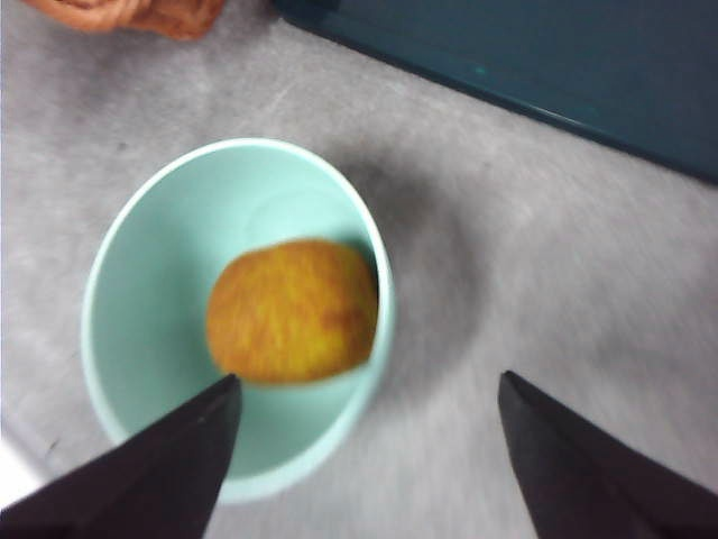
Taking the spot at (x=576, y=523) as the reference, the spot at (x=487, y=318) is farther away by 11.3 centimetres.
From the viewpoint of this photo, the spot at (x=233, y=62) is 26.5 centimetres away.
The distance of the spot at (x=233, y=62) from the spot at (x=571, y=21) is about 16.4 centimetres.
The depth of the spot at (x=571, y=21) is 20.7 centimetres.
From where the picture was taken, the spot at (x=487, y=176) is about 21.0 centimetres away.
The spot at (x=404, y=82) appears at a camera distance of 23.1 centimetres.
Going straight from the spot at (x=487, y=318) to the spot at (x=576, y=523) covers 11.6 centimetres.
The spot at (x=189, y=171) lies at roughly 19.5 centimetres from the camera.
